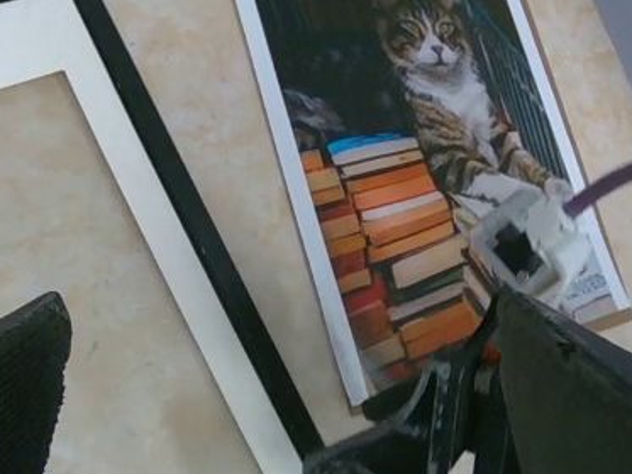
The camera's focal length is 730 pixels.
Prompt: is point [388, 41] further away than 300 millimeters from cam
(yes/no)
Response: yes

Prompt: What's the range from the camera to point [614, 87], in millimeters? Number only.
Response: 724

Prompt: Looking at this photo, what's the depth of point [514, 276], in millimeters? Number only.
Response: 327

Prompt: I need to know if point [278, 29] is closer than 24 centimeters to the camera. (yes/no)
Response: no

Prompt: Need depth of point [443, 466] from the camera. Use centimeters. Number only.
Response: 33.2

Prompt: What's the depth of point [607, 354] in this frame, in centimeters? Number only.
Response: 10.8

